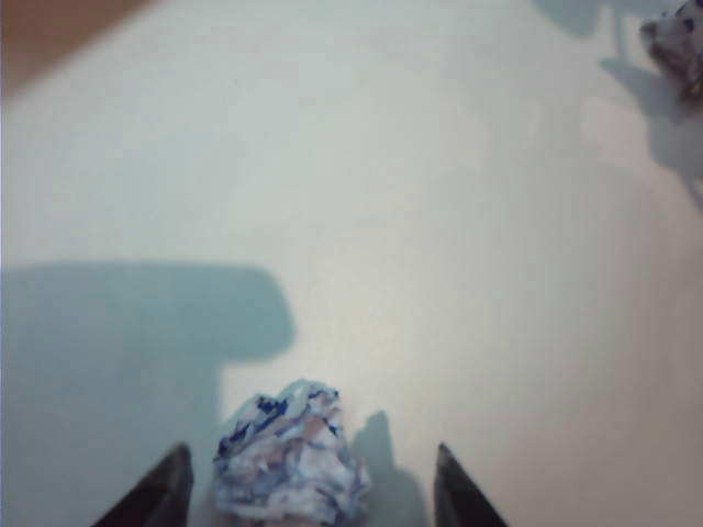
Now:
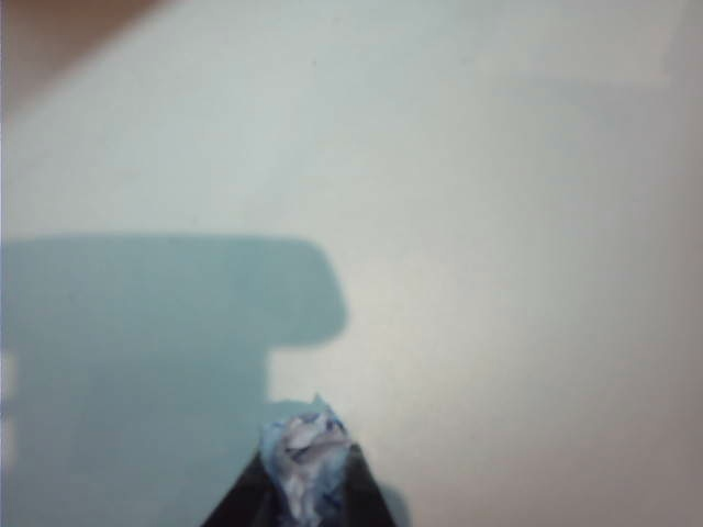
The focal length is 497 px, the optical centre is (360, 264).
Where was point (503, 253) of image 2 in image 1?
[412, 238]
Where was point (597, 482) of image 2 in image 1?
[491, 420]
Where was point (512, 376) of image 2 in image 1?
[421, 336]
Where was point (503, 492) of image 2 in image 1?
[416, 430]
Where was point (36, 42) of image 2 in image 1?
[16, 69]
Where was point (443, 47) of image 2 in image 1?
[359, 73]
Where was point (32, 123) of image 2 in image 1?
[13, 137]
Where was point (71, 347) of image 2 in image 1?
[50, 323]
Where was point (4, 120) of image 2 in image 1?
out of view
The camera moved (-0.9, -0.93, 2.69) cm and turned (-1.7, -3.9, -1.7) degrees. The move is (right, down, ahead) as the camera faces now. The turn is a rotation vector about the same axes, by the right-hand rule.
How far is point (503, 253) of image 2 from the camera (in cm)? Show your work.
In image 1: (412, 238)
Lens distortion: small
With the camera's turn undone = (412, 238) rotated by (1.7, 3.9, 1.7) degrees = (448, 225)
Parallax in x = 448 − 503 = -55 px
Pixels from centre = 448 − 360 = 88 px
Depth = (focal length × move right − pixels from centre × move ahead) / parallax = (497 × (-0.9) − 88 × 2.69) / (-55) = (-447.3 − 236.72) / (-55) = -684.02 / (-55) = 12.4 cm
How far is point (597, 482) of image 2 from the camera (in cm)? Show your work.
In image 1: (491, 420)
Lens distortion: small
With the camera's turn undone = (491, 420) rotated by (1.7, 3.9, 1.7) degrees = (522, 411)
Parallax in x = 522 − 597 = -75 px
Pixels from centre = 522 − 360 = 162 px
Depth = (focal length × move right − pixels from centre × move ahead) / parallax = (497 × (-0.9) − 162 × 2.69) / (-75) = (-447.3 − 435.78) / (-75) = -883.08 / (-75) = 11.8 cm
